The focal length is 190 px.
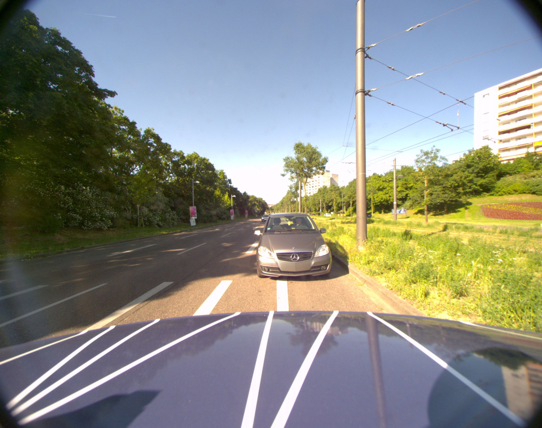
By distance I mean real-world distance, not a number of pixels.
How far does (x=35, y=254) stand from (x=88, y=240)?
4433mm

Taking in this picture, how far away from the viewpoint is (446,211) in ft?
113

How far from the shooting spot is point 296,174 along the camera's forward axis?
20147mm

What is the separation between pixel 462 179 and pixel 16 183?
5035 centimetres

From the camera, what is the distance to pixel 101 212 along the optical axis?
617 inches

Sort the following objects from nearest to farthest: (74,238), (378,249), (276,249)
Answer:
(276,249) < (378,249) < (74,238)

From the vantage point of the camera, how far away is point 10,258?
7.74 meters

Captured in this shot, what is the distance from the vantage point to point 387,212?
4992 centimetres

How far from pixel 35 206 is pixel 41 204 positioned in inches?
19.0

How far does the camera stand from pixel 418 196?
36.1 m

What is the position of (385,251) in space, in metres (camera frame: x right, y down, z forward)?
(3.36, 1.04, 5.64)

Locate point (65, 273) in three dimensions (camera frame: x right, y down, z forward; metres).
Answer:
(-6.70, 1.85, 6.16)

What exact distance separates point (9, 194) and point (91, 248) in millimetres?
5945

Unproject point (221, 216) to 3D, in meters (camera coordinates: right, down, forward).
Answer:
(-11.92, 0.13, 44.77)

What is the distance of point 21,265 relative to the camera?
7597mm

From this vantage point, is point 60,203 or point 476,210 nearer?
point 60,203

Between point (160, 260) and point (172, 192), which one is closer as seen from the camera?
point (160, 260)

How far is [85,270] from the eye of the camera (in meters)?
6.45

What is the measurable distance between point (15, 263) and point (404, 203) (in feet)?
192

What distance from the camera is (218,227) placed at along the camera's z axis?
25584mm

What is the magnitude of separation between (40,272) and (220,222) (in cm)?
2895

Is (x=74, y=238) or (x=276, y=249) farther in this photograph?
(x=74, y=238)

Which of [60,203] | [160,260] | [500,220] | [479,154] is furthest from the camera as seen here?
[479,154]
